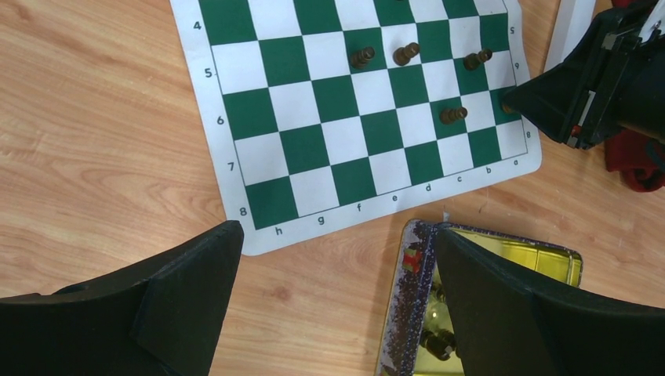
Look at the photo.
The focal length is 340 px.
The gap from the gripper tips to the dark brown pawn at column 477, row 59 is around ten inches.
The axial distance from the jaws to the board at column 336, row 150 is five inches.
